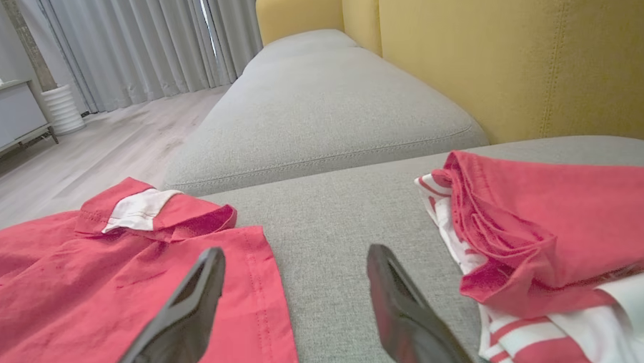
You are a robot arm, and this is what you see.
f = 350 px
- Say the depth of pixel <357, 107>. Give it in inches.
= 25.6
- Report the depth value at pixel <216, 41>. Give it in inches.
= 135.8
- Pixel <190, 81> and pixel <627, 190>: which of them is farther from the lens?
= pixel <190, 81>
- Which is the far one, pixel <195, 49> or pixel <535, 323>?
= pixel <195, 49>
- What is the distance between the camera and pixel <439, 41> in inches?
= 32.4
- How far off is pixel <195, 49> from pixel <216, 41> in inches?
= 8.7
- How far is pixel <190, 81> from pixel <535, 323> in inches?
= 151.1
